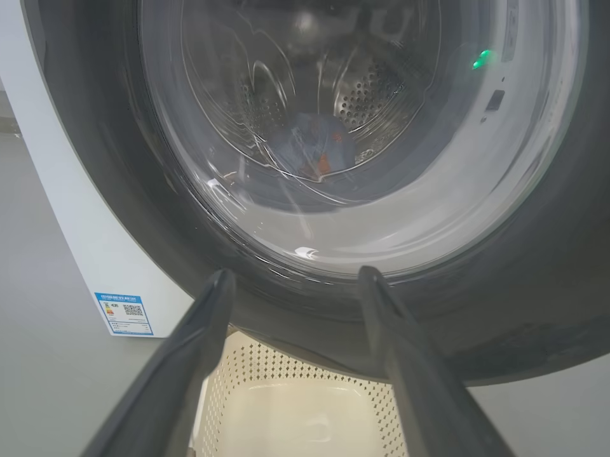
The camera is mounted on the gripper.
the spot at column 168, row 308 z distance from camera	47.9 cm.
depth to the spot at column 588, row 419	54.0 cm.
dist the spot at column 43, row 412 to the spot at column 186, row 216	38.7 cm.
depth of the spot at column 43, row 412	43.7 cm.
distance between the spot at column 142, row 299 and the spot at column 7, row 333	28.0 cm.
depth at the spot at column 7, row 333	51.4 cm.
